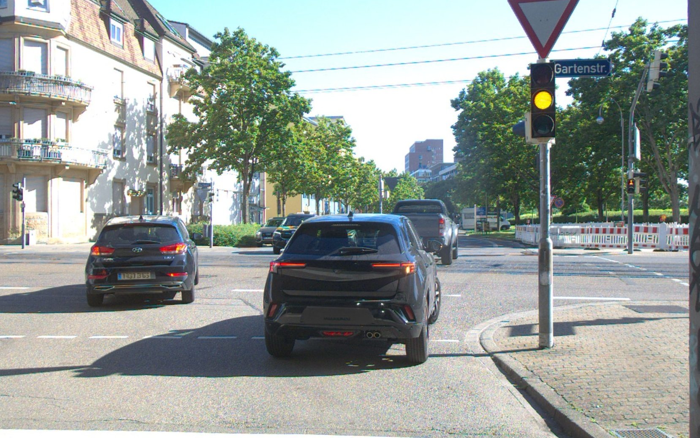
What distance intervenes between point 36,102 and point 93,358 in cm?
3251

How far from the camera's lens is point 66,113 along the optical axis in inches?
1487

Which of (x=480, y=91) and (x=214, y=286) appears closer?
(x=214, y=286)

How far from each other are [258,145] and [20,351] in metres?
37.6

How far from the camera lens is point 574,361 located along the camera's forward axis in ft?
23.0

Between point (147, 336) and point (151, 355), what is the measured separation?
4.00 ft

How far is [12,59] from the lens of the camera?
3542cm

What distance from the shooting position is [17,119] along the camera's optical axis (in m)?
35.6

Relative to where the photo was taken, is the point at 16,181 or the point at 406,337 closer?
the point at 406,337

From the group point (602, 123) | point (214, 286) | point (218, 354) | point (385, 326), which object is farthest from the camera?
point (602, 123)

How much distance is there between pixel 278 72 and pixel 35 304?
3605cm

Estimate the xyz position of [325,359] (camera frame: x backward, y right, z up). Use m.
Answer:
(-6.80, -0.24, -1.34)

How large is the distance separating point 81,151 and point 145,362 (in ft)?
114

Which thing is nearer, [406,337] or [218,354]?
[406,337]

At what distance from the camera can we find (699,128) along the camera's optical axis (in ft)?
14.0

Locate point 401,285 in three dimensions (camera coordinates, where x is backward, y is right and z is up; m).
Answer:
(-6.72, 0.51, -0.63)

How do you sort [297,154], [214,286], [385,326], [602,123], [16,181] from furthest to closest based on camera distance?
[297,154] → [602,123] → [16,181] → [214,286] → [385,326]

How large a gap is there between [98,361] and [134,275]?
371cm

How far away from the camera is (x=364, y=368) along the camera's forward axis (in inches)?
267

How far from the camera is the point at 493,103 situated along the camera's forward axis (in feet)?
159

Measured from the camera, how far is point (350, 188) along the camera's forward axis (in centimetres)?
7961

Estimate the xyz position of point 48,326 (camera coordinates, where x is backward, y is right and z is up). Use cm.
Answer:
(-976, -433, -147)

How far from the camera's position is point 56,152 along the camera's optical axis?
36.0 metres
